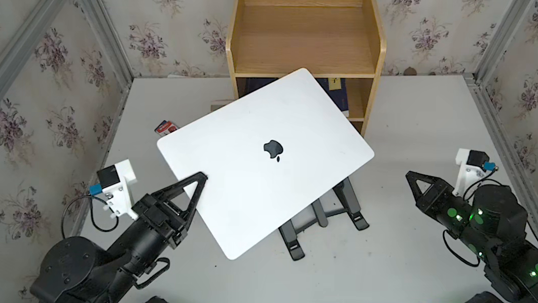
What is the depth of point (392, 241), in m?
0.885
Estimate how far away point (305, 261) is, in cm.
84.7
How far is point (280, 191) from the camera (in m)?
0.863
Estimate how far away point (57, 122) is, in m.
0.914
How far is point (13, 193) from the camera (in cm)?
76.3
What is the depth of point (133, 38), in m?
1.156
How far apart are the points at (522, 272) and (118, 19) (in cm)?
114.3
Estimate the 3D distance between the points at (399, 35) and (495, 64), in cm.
34.8
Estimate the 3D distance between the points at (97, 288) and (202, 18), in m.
0.839
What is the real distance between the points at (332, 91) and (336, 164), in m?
0.338
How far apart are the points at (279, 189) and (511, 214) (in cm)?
48.3
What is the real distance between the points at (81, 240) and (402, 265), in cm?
68.5
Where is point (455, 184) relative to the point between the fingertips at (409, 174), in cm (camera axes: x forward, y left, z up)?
-9.5, -5.0, 0.0
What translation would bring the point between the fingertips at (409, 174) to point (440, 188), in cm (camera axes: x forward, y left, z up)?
-10.8, -2.0, -0.5
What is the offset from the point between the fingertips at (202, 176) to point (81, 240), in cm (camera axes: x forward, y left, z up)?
-15.0, 9.6, -4.4
